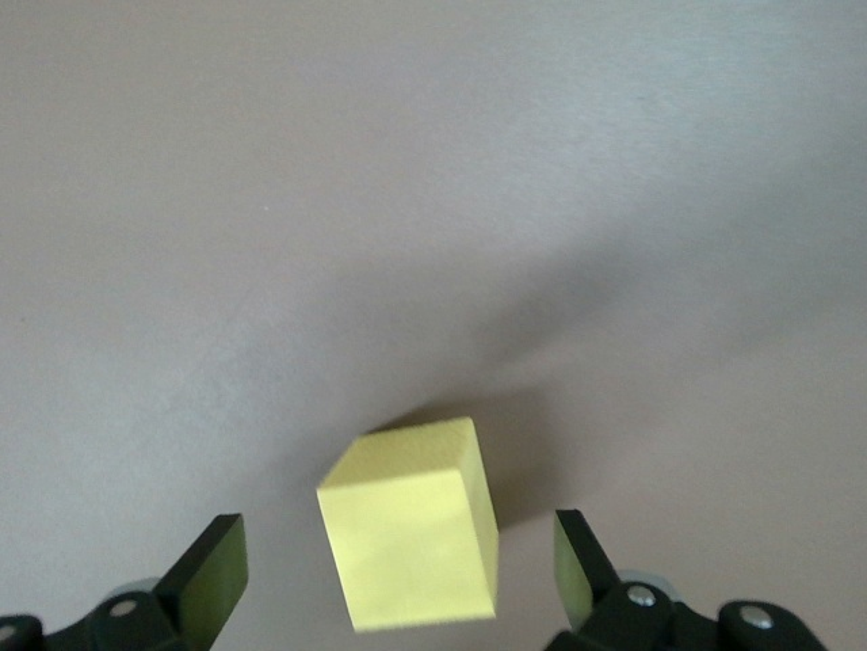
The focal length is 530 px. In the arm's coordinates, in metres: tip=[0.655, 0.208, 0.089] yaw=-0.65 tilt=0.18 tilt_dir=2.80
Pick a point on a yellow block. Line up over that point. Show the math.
Yellow block: at (404, 501)
Going straight down, the gripper lands at: (429, 455)
Gap right in the image ≈ -0.008 m
Gap up in the image ≈ -0.015 m
Image right, in the arm's axes = (cos(yaw), sin(yaw)) = (cos(-0.65), sin(-0.65)) = (0.796, -0.605)
Image up, in the arm's axes = (-sin(yaw), cos(yaw)) = (0.605, 0.796)
Move = gap right × image right + gap up × image up = -0.008 × (0.796, -0.605) + (-0.015) × (0.605, 0.796) = (-0.015, -0.007) m
Goal = tip + move = (0.655, 0.208) + (-0.015, -0.007) = (0.640, 0.201) m
Length of the move = √((-0.015)² + (-0.007)²) = 0.017 m
Lined up already (within 0.02 m)? 0.017 < 0.02, so yes
